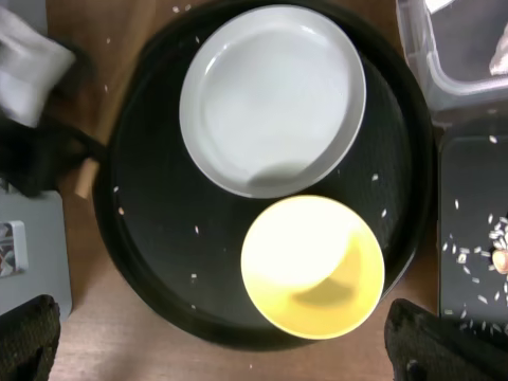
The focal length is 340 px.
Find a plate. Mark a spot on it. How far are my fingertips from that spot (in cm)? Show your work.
Where the fingertips would meet: at (219, 315), depth ≈ 9.5 cm
Plate: at (271, 107), depth ≈ 35.3 cm
Forward = object depth − fingertip depth = 35.3 − 9.5 = 25.8 cm
Right of the fingertips ≈ 5.3 cm
Down from the fingertips ≈ -11.9 cm
Total distance = √(forward² + right² + down²) = √(25.8² + 5.3² + (-11.9)²) = 28.9 cm
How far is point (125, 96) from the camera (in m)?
0.43
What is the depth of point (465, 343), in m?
0.07
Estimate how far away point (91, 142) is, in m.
0.34
